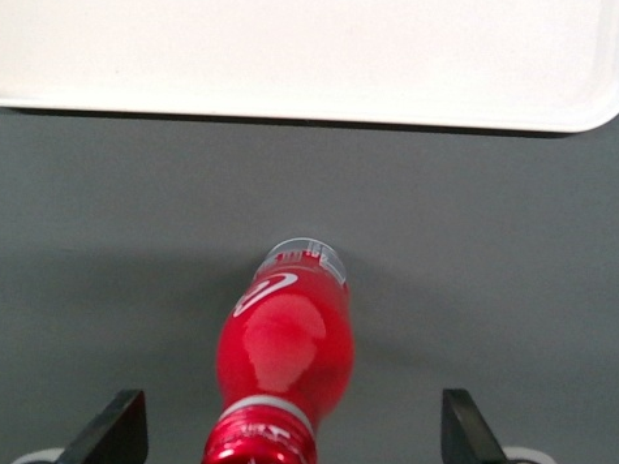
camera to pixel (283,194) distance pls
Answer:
Depth: 0.281 m.
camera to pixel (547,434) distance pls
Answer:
Depth: 0.302 m.
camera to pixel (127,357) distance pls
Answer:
Depth: 0.300 m.
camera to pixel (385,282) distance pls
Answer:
Depth: 0.288 m.
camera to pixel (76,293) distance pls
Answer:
Depth: 0.294 m.
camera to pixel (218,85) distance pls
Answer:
Depth: 0.271 m.
